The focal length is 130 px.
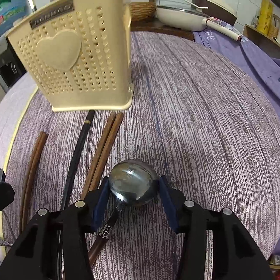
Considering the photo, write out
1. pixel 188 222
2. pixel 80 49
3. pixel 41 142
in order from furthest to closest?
pixel 41 142, pixel 80 49, pixel 188 222

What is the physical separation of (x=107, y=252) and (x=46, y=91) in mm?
212

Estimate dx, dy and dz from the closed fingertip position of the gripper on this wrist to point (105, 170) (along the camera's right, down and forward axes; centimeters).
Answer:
(-3.2, -1.0, 0.6)

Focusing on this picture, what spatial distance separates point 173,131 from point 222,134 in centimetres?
7.2

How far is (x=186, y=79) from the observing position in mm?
215

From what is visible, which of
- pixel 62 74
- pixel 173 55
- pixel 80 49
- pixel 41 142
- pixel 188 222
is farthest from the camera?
pixel 173 55

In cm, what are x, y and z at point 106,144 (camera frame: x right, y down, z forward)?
(-3.8, 0.5, 14.6)

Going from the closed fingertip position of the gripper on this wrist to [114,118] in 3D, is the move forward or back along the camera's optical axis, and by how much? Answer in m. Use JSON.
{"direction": "forward", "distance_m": 0.038}

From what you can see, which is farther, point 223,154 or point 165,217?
point 223,154

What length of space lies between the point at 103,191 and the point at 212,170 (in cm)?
11.7

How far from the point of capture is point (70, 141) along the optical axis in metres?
0.152

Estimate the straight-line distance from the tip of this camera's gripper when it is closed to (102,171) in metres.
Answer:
0.037

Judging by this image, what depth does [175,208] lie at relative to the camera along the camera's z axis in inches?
2.87

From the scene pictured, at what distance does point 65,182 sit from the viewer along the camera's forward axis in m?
0.123

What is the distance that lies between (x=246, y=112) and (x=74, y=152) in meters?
0.278

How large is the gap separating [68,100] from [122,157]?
0.114 metres

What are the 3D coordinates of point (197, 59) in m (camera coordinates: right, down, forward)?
(0.146, -0.205, 0.267)

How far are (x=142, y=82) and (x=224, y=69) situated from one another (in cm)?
23.4

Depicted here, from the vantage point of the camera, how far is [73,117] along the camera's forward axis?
0.564ft

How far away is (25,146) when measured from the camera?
5.85 inches

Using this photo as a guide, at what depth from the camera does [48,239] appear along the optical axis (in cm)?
4.3

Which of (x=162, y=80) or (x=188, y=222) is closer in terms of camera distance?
(x=188, y=222)

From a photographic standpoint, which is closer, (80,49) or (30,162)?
(80,49)

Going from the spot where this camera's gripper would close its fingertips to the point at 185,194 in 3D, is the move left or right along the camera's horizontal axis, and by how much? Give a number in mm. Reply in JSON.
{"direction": "right", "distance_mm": 49}

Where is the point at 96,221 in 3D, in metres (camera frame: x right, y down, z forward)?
(-0.026, 0.049, 0.066)

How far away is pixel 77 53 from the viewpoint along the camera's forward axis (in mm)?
99

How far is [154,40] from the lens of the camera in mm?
330
